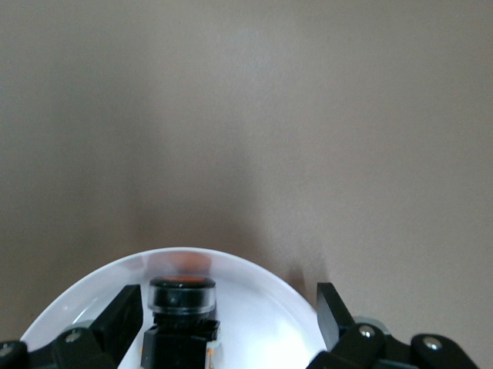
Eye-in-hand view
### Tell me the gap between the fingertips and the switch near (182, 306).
The switch near (182, 306) lies roughly 2.9 centimeters from the fingertips.

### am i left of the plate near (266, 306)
Yes

